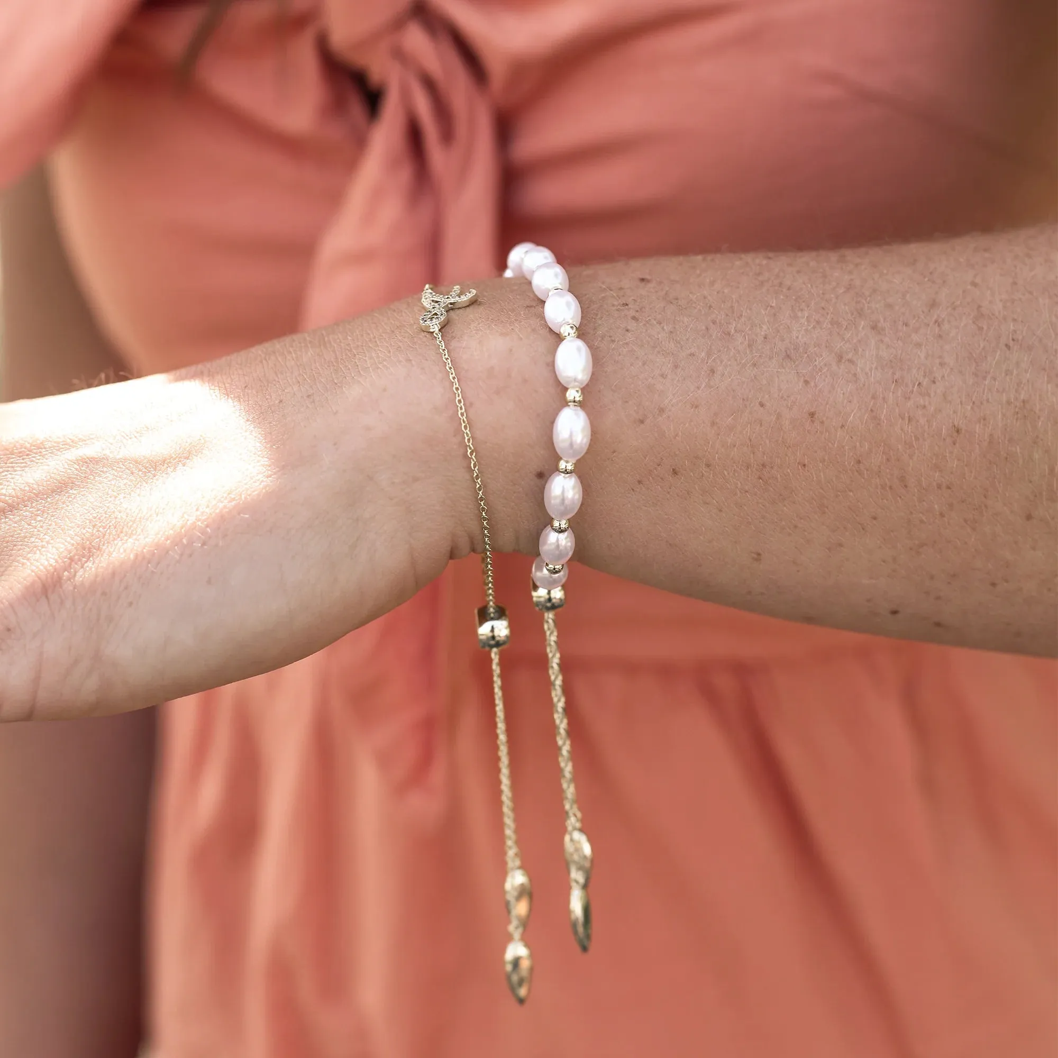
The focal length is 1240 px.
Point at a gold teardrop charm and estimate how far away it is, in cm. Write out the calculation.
Location: (580, 917)
Endpoints: (575, 887), (584, 950)
Span in the image = √((584 − 575)² + (950 − 887)²) = 64 px
Actual span ≈ 1.1 cm
Depth = focal length × actual span / span in the image = 1240 × 1.1 / 64 = 21.3 cm
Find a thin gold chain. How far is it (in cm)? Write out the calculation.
Location: (490, 600)
Endpoints: (439, 329), (519, 934)
Span in the image = √((519 − 439)² + (934 − 329)²) = 610 px
Actual span ≈ 10.8 cm
Depth = focal length × actual span / span in the image = 1240 × 10.8 / 610 = 22.0 cm
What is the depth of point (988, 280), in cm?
20.4
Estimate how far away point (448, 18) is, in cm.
25.2
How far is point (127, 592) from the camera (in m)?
0.196
